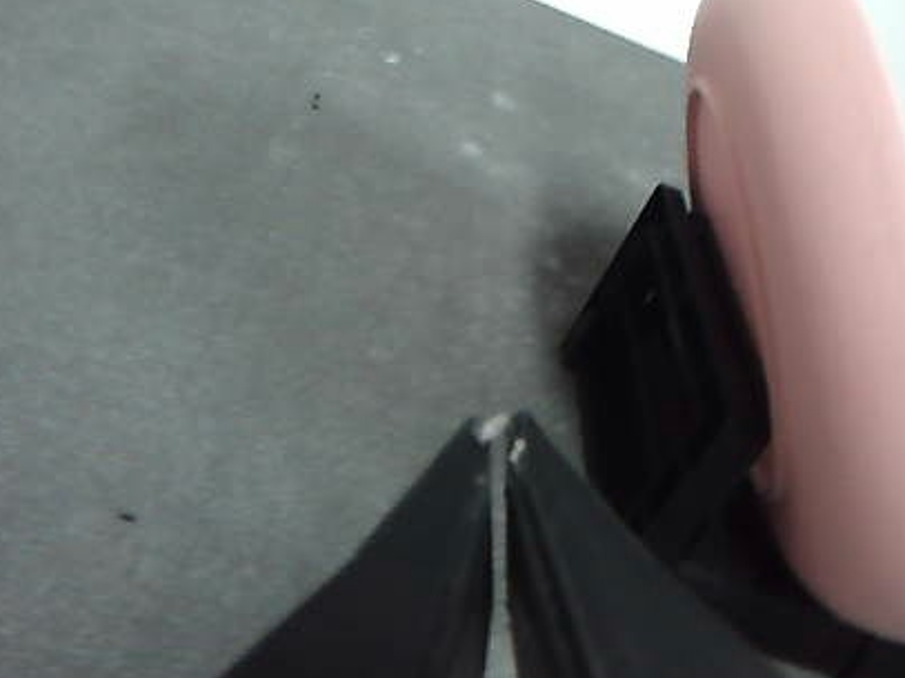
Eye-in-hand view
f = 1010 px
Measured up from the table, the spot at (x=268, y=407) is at 0.0 inches.
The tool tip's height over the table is 5.2 inches.
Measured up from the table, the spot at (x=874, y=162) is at 6.0 inches.
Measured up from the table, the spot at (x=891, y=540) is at 3.4 inches.
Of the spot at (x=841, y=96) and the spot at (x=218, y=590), the spot at (x=841, y=96) is higher.
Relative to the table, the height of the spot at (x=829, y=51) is 6.4 inches.
